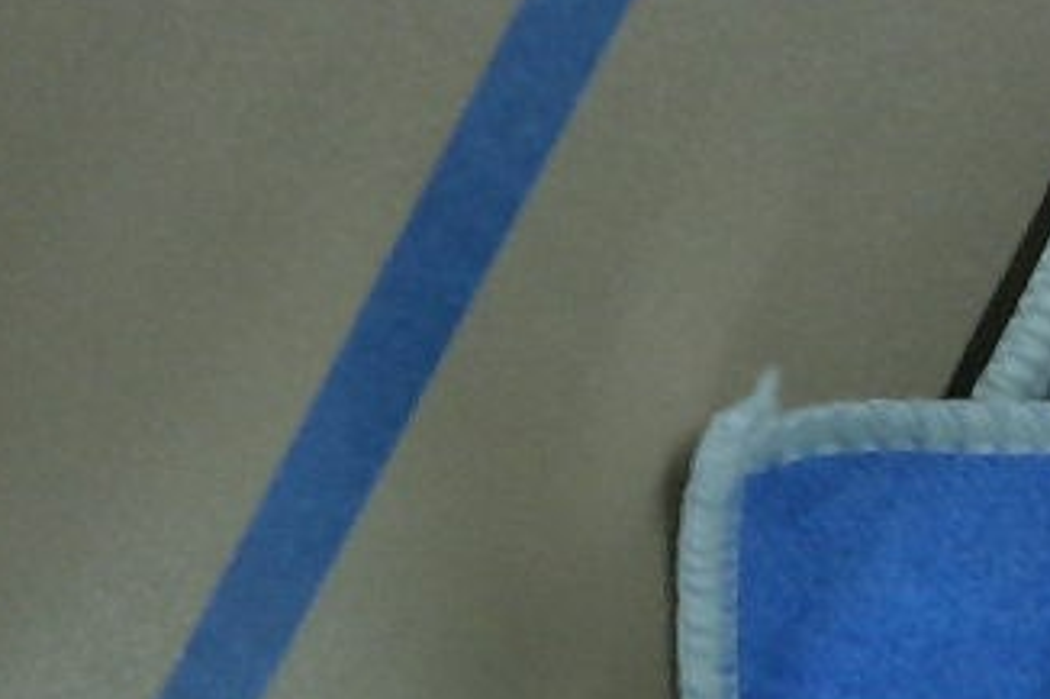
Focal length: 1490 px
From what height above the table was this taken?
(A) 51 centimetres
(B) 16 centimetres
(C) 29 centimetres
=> (B)
